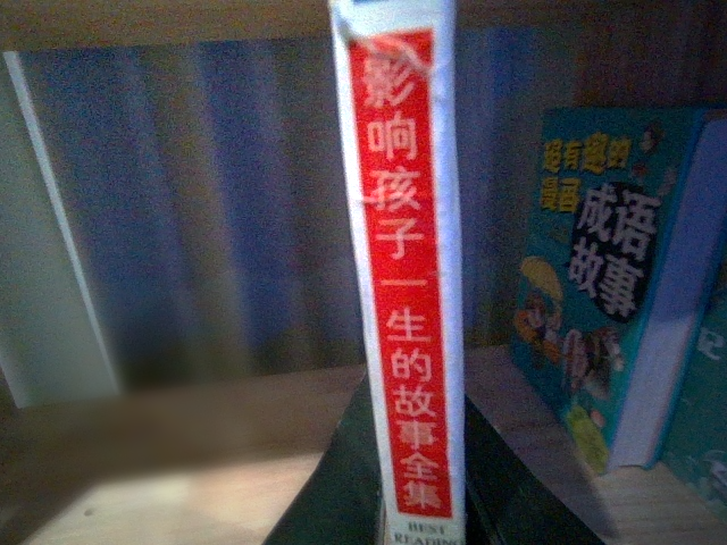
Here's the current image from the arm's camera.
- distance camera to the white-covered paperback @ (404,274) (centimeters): 6
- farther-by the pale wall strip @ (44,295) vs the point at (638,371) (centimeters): 23
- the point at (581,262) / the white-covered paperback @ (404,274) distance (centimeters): 33
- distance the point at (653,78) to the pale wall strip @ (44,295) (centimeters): 63
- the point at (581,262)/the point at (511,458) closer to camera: point at (511,458)
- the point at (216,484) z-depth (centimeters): 35
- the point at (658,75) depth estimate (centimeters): 31
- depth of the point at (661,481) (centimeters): 32
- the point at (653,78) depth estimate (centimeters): 31
